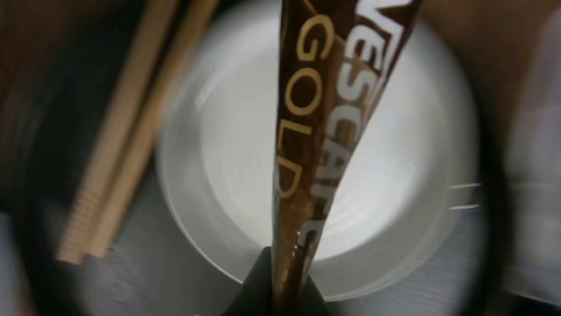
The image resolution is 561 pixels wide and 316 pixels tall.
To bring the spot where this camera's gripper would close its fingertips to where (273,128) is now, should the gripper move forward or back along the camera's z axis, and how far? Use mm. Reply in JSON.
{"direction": "forward", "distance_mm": 85}

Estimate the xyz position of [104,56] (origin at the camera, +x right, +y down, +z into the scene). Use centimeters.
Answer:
(-11.5, -6.7, 18.7)

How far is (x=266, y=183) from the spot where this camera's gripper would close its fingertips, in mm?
92

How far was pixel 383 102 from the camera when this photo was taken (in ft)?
0.553

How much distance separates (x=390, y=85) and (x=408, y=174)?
0.177 ft

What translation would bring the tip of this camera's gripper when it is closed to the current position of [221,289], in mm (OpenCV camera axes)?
(-41, 61, 111)

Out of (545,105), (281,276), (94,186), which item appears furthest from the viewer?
(94,186)

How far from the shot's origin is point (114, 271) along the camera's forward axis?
8.51 inches

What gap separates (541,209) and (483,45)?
0.327 ft

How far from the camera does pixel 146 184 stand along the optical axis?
0.200m

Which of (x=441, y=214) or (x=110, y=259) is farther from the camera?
(x=110, y=259)

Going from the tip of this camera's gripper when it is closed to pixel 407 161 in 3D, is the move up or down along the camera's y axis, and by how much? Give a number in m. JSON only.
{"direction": "up", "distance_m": 0.032}

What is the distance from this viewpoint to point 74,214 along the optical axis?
21.1 cm

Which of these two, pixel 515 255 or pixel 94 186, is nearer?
pixel 515 255

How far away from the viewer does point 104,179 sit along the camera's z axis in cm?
20.3

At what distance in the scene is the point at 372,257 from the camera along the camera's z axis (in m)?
0.180

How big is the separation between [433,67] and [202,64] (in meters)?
0.136

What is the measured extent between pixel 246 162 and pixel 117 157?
0.301ft

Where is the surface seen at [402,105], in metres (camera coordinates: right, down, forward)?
(0.073, -0.030, 0.166)

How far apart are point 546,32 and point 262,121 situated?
16.6 centimetres

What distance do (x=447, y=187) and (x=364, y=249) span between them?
2.49 inches

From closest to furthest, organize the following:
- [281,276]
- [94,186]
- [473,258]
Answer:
[281,276]
[473,258]
[94,186]

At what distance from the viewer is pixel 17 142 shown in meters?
0.205

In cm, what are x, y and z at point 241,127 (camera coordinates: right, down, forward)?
(-2.3, -1.9, 18.2)

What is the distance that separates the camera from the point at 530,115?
159mm

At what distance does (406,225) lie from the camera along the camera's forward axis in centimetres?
17.6
